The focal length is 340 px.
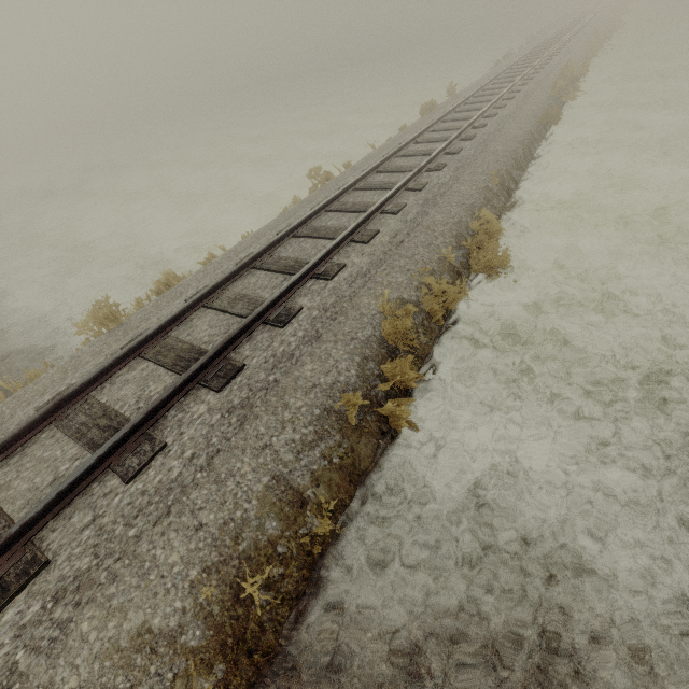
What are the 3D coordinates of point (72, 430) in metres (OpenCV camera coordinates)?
(-3.59, 1.13, 4.55)

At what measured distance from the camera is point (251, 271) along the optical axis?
711 centimetres

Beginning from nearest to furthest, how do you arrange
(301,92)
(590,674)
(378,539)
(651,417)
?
(590,674), (378,539), (651,417), (301,92)

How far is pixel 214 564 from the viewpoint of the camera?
3.22m

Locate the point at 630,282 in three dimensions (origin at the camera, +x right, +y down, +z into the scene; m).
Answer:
(5.24, -1.14, 6.32)

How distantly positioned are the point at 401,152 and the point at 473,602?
11.9 meters

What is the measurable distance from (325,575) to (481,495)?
189 cm

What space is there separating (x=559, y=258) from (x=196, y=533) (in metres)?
8.08

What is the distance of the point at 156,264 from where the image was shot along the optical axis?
10.9 metres

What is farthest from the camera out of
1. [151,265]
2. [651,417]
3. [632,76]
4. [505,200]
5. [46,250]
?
[632,76]

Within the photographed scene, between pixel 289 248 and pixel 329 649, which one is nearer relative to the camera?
pixel 329 649

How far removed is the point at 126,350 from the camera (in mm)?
5402

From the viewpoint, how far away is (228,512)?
3.52m

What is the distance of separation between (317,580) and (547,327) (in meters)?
5.10

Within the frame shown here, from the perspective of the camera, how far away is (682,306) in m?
5.64

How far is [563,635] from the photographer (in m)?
2.89

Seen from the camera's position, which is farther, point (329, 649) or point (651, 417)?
point (651, 417)

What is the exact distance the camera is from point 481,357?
217 inches

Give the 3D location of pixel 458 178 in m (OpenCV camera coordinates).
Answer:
(3.04, -4.45, 9.21)

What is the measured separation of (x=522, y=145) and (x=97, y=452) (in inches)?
513

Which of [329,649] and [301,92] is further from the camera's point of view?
[301,92]
